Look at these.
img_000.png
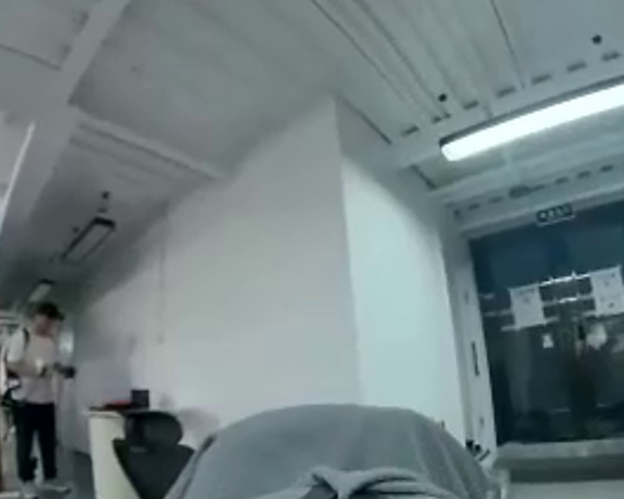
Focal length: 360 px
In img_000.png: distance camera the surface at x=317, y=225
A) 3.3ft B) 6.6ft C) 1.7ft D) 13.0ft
B)
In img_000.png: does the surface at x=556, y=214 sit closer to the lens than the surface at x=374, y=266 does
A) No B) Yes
A)
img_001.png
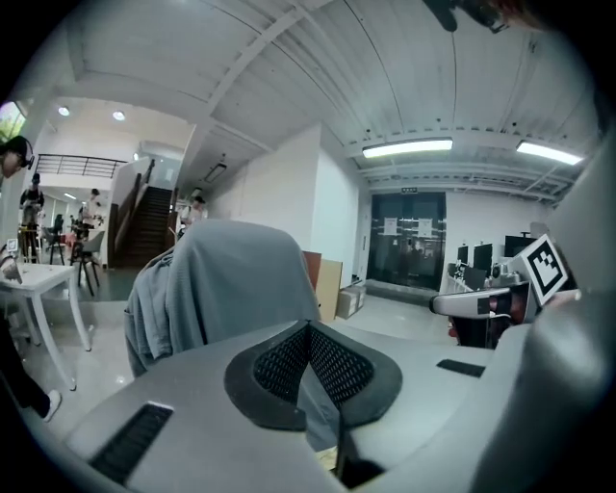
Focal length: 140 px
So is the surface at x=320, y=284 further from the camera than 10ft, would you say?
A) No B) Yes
A)
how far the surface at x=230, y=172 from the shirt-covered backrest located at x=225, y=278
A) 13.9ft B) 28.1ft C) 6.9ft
A)
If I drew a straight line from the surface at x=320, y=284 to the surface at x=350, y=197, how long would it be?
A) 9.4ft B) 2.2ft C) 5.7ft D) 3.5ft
C)
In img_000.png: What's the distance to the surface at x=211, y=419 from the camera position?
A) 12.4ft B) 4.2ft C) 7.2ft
C)
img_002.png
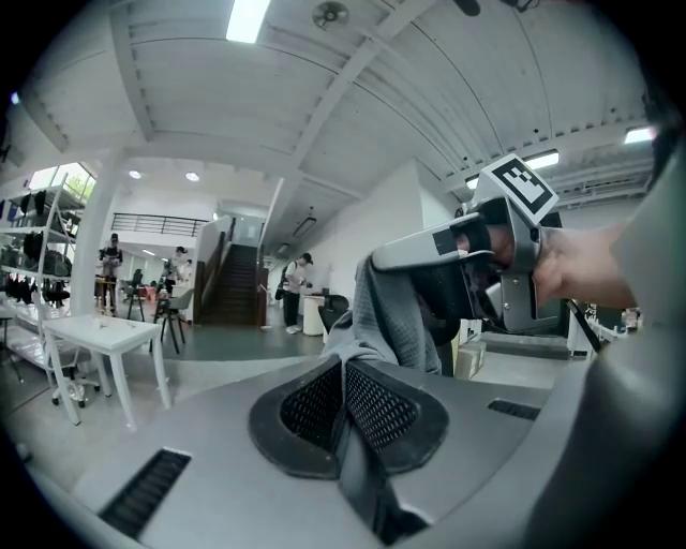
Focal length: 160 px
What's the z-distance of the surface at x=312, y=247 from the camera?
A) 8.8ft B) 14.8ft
B)
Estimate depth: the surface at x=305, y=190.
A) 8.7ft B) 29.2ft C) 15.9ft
A)
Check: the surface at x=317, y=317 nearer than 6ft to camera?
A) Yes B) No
B)
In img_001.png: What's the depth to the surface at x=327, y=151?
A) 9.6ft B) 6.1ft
B)
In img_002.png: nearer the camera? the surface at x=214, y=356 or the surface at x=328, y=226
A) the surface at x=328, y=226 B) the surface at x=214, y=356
B)
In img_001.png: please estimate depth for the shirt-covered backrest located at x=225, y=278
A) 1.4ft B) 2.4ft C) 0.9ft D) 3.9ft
C)
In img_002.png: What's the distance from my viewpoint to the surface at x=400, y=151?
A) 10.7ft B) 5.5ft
B)
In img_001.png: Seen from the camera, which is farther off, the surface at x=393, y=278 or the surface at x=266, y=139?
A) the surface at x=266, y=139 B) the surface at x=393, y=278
B)
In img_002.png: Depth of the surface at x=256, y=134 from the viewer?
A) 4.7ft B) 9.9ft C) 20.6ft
A)
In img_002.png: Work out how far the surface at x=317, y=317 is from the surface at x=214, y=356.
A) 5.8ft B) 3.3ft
A)
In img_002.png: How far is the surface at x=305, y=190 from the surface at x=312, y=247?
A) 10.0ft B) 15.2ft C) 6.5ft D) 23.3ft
C)
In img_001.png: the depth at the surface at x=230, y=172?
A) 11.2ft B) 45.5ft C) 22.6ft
A)
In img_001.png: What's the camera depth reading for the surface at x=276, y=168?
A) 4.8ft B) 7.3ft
B)
